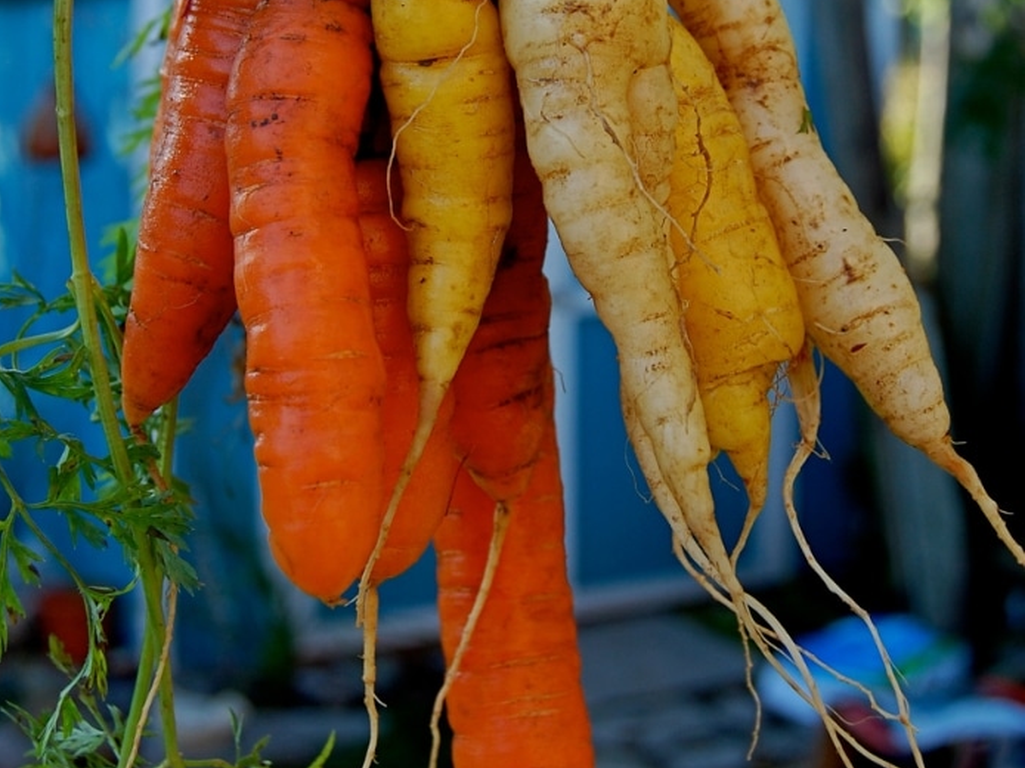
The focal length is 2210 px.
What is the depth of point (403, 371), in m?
0.433
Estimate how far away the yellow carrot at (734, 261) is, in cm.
43.0
